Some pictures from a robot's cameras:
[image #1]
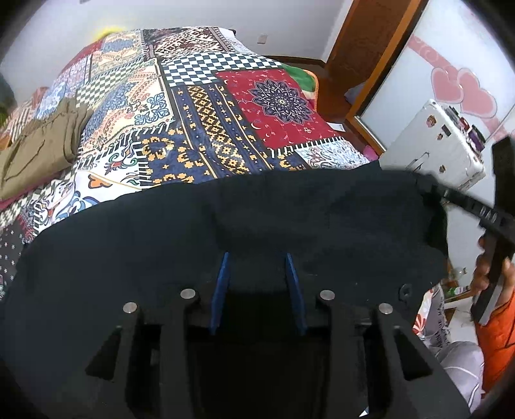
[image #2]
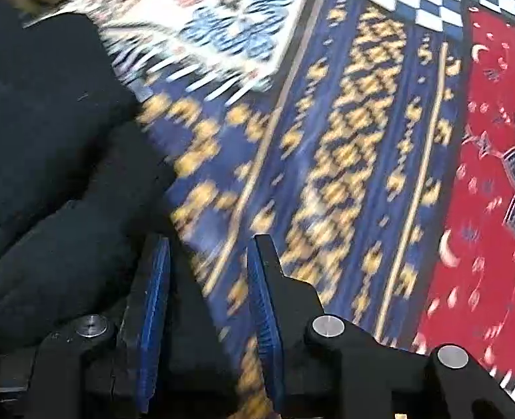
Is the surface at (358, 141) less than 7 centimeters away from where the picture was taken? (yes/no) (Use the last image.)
no

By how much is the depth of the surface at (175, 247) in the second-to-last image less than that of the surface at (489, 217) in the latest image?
6.0 centimeters

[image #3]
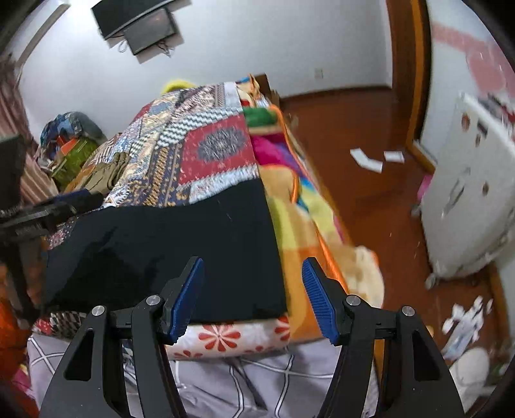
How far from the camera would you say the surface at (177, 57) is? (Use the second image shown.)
about 17.9 centimeters

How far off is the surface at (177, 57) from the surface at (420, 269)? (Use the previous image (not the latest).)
about 14.2 centimeters

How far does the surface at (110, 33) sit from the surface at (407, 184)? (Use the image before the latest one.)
about 16.2 centimeters

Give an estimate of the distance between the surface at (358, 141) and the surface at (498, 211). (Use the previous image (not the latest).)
about 7.8 centimeters

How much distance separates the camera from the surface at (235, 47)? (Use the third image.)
about 116.7 centimeters

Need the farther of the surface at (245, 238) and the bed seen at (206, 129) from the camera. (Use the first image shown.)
the bed seen at (206, 129)

